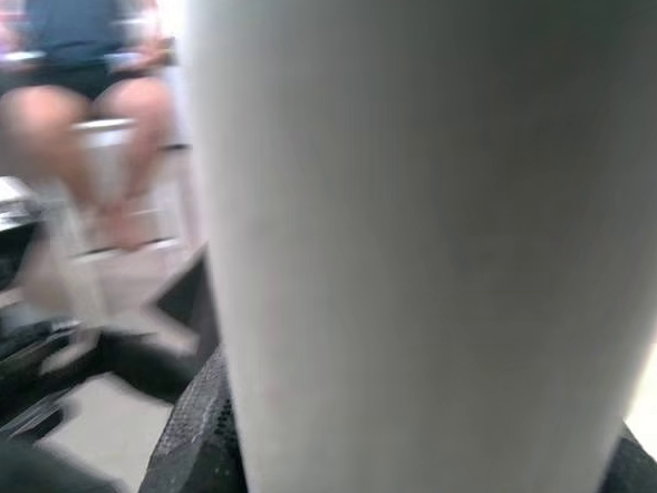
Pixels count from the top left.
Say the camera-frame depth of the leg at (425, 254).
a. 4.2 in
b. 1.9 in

b. 1.9 in

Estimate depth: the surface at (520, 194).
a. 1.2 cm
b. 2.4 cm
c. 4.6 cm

c. 4.6 cm

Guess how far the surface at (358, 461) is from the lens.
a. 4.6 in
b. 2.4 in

b. 2.4 in

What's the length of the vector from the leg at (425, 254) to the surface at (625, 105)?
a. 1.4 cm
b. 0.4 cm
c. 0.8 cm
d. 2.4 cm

d. 2.4 cm

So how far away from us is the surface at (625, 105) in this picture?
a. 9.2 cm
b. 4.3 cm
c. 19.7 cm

b. 4.3 cm

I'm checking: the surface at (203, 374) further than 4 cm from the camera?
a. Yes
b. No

a. Yes

